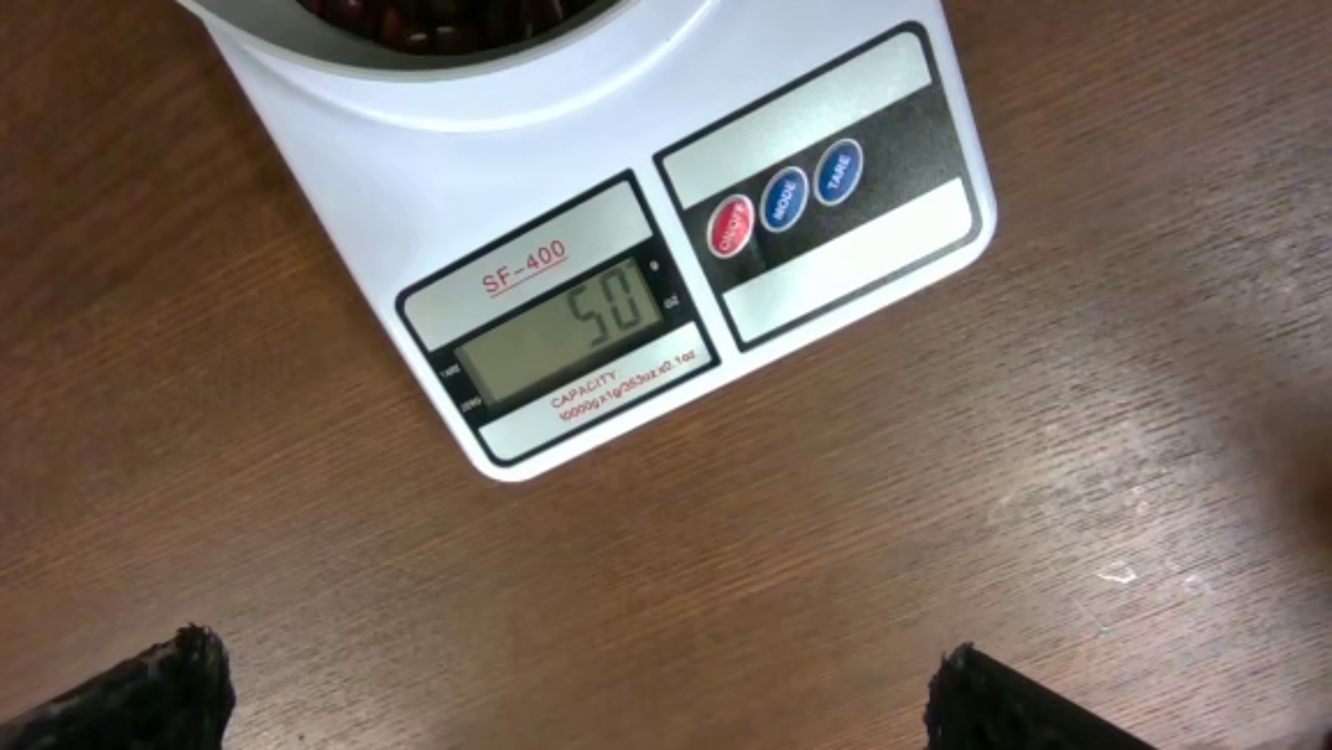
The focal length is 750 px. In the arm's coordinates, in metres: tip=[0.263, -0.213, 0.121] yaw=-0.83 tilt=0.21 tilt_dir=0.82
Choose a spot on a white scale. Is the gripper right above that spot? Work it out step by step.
White scale: pixel (625, 204)
Where the gripper would land: (598, 439)
Gap right in the picture ≈ 0.006 m
Gap up in the picture ≈ 0.061 m
Picture right, in the arm's axes = (cos(yaw), sin(yaw)) = (cos(-0.83), sin(-0.83)) = (0.675, -0.738)
Picture up, in the arm's axes = (-sin(yaw), cos(yaw)) = (0.738, 0.675)
Move = gap right · picture right + gap up · picture up = 0.006 · (0.675, -0.738) + 0.061 · (0.738, 0.675) = (0.049, 0.037) m
Goal = tip + move = (0.263, -0.213) + (0.049, 0.037) = (0.312, -0.176) m
Length of the move = √(0.049² + 0.037²) = 0.061 m
Lined up (within 0.02 m)? 0.061 ≥ 0.02, so no
